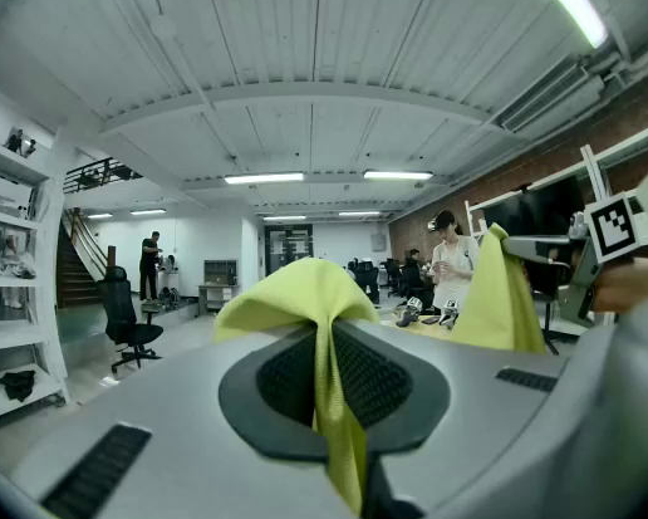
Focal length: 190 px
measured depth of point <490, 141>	7 feet.
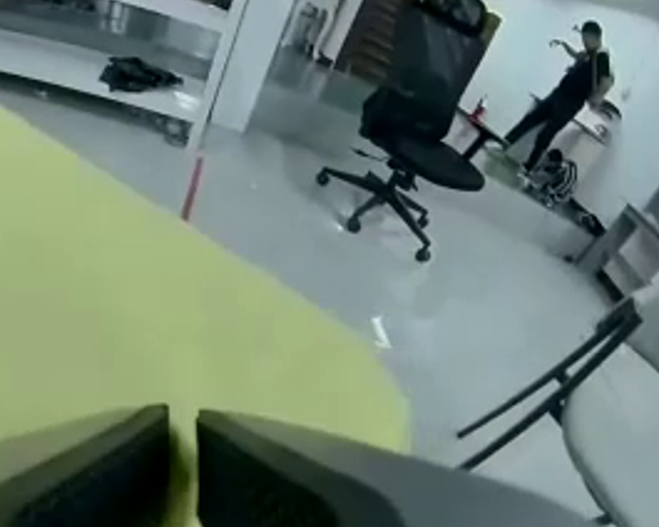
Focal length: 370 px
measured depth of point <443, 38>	6 feet.
